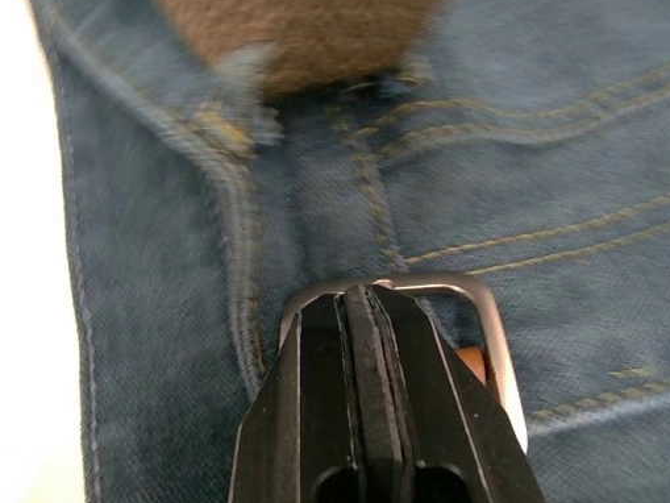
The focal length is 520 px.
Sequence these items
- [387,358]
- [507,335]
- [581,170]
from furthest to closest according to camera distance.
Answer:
[581,170] → [507,335] → [387,358]

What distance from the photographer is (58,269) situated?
0.441 feet

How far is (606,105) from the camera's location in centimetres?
14.2

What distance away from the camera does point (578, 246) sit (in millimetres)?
117

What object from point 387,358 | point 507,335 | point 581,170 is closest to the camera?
point 387,358

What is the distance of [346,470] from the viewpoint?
55 mm

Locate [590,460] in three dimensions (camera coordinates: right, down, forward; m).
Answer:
(0.045, 0.037, 0.093)

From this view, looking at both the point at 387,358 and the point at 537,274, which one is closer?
the point at 387,358

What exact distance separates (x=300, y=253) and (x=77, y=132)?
0.081 m

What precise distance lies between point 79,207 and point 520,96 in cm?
12.0

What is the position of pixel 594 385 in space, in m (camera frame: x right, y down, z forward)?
(0.049, 0.025, 0.098)

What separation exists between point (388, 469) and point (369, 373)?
0.013 meters

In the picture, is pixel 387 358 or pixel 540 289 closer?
pixel 387 358

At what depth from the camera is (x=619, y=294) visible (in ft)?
0.362

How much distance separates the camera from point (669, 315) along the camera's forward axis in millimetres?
108

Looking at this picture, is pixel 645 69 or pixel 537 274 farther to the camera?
pixel 645 69

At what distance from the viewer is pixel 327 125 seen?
0.123 metres

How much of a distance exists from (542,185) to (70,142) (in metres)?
0.126

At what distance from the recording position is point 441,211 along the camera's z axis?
0.381ft

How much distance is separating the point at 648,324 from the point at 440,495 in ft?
0.241

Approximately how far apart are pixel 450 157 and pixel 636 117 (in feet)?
0.192

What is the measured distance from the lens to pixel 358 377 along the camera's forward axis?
0.215 ft

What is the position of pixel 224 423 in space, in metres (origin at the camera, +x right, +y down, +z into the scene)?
(-0.020, 0.031, 0.094)
